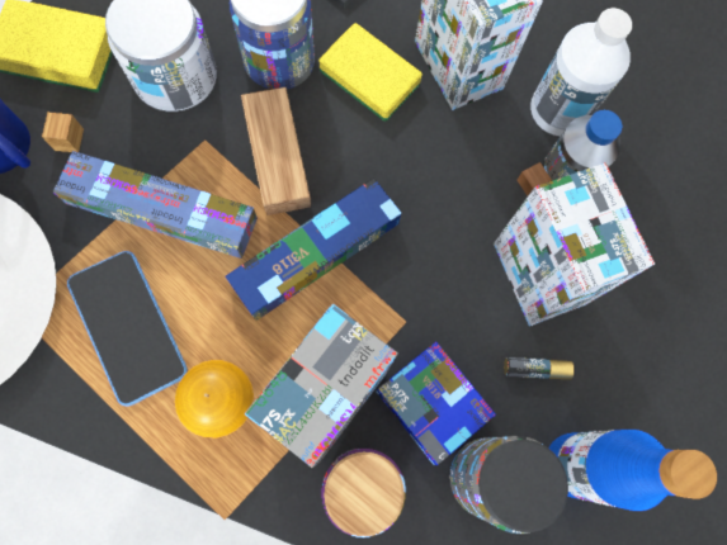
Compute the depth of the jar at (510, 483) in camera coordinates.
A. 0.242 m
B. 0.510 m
B.
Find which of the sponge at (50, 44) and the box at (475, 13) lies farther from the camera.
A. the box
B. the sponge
B.
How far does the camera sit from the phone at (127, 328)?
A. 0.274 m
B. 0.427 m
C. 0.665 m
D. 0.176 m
C.
